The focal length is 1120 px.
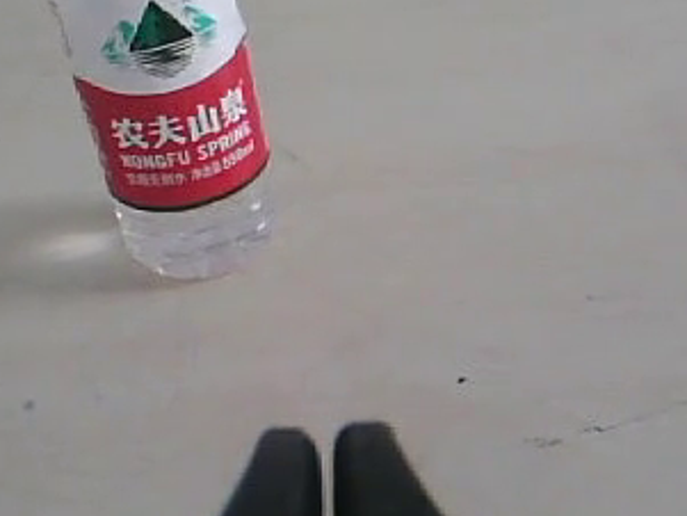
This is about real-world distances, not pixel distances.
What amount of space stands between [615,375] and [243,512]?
0.296 metres

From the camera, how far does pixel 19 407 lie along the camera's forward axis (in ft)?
1.292

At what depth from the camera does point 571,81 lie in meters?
0.531

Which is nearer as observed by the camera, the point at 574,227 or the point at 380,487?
the point at 380,487

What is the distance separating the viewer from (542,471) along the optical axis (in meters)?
0.348

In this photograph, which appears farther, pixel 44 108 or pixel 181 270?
pixel 44 108

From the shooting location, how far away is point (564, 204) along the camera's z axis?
0.455 m

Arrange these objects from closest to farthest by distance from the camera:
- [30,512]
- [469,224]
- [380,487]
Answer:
[380,487] < [30,512] < [469,224]

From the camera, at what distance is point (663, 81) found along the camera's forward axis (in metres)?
0.523

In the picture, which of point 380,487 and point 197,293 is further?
point 197,293

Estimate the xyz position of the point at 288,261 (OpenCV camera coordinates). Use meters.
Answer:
(-0.022, 0.001, 0.444)

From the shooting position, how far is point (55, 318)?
0.431 m

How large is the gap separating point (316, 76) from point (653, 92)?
16.3cm

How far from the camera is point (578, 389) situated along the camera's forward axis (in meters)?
0.373

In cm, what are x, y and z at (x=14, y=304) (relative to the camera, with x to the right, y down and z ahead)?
(-12.8, 1.8, 44.0)

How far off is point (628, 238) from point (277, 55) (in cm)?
23.1

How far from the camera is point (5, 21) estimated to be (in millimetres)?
659

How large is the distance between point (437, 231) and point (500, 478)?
0.128 m

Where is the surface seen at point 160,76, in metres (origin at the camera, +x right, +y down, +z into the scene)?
(-0.063, -0.062, 0.381)

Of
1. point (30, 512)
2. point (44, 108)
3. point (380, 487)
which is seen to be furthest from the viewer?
point (44, 108)

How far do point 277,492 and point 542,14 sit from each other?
0.522 meters

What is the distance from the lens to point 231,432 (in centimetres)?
37.3

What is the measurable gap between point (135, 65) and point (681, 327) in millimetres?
207
